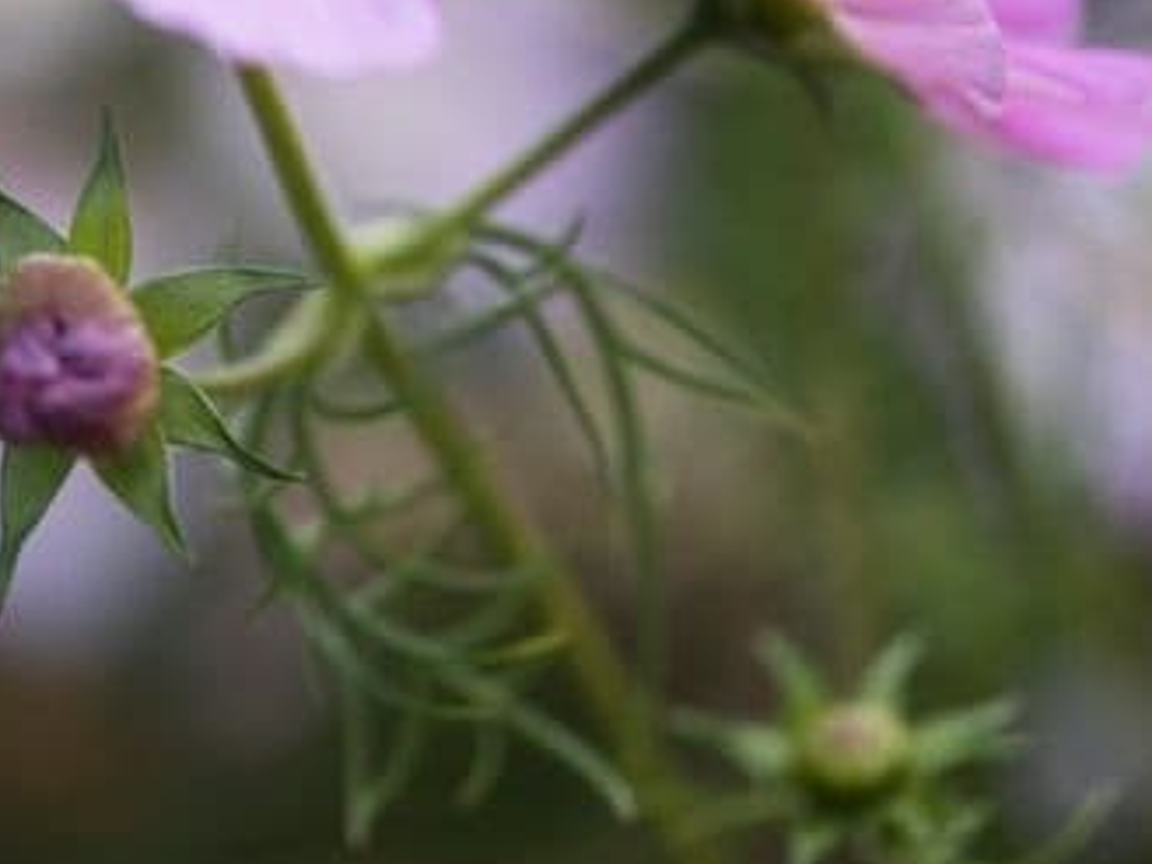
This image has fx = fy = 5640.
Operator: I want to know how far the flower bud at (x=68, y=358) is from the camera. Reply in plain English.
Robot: The flower bud at (x=68, y=358) is at a depth of 30.6 centimeters.
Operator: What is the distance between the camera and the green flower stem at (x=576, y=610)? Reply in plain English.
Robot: The green flower stem at (x=576, y=610) is at a depth of 34.7 centimeters.
